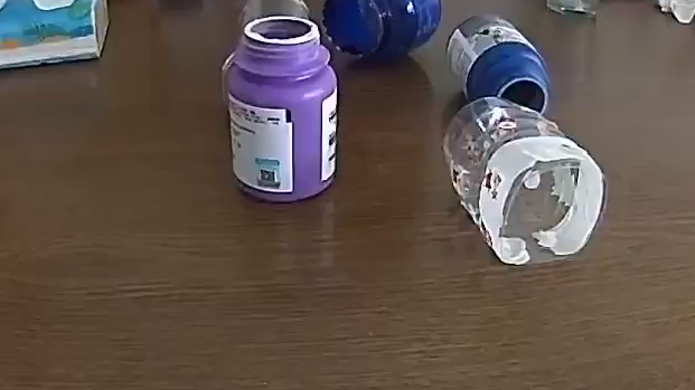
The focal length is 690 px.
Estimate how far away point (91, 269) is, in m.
0.36
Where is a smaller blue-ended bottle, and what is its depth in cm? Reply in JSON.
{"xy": [499, 63], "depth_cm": 44.8}
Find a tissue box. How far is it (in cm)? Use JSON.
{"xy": [35, 26], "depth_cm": 58.0}
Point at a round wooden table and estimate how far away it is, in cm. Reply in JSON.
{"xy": [158, 364], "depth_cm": 30.7}
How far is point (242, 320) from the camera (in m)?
0.33
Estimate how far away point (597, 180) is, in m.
0.34
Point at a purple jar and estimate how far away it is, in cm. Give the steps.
Location: (283, 113)
Endpoints: (282, 17), (282, 200)
Size in pixels = 200 − 17 = 183 px
Actual size ≈ 10.7 cm
Depth = focal length × actual size ÷ size in pixels = 690 × 10.7 ÷ 183 = 40.3 cm
